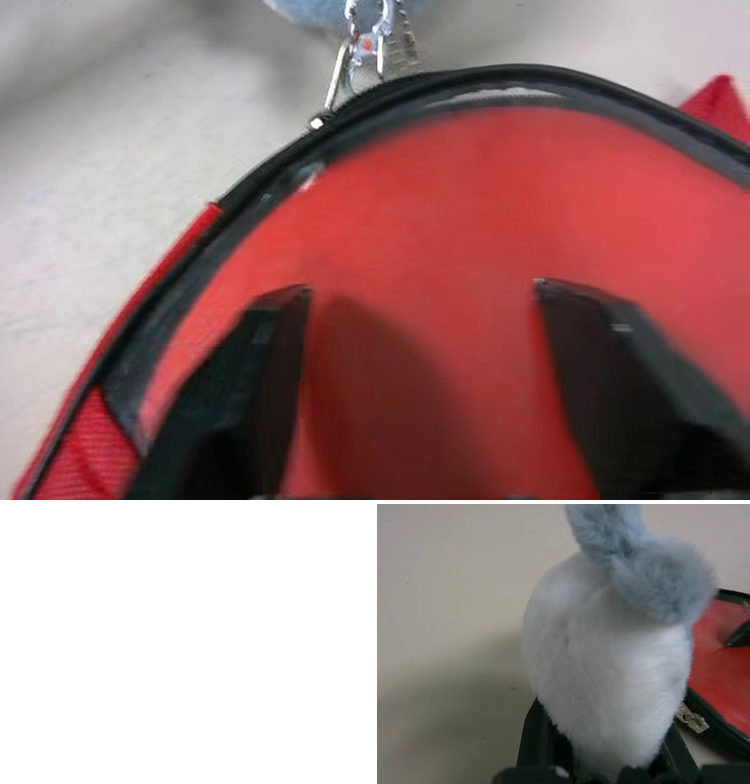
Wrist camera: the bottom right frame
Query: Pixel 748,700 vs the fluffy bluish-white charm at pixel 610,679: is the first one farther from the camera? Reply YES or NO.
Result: YES
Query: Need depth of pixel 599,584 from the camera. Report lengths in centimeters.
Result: ~6.0 cm
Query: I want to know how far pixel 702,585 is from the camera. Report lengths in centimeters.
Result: ~5.1 cm
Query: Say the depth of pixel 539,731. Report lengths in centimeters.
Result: ~6.5 cm
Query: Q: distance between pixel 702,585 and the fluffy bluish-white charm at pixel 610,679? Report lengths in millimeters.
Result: ~30 mm
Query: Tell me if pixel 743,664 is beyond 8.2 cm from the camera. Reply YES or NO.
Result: YES
